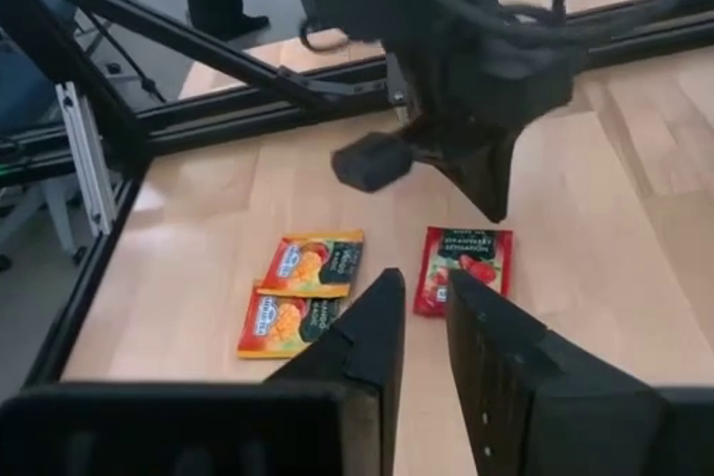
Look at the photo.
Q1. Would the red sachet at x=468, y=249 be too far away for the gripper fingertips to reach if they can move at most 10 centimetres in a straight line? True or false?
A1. true

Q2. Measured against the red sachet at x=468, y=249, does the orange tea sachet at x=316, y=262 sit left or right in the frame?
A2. left

